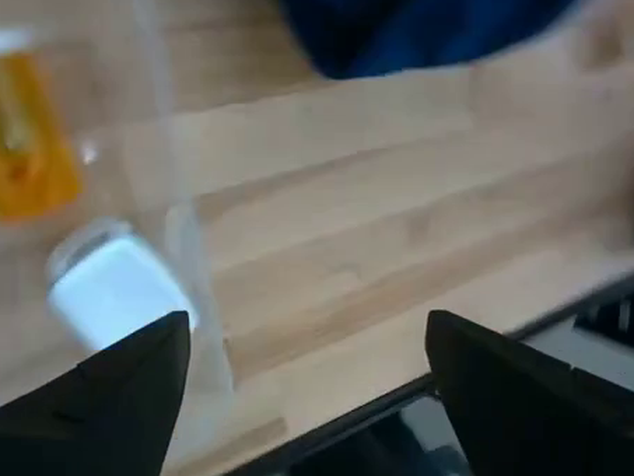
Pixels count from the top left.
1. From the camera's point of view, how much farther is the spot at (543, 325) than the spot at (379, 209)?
13.0cm
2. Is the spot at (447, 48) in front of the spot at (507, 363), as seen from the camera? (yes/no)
No
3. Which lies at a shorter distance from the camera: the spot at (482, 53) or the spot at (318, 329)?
The spot at (482, 53)
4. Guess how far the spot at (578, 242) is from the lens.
44.3cm
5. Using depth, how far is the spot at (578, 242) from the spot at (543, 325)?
8.3cm
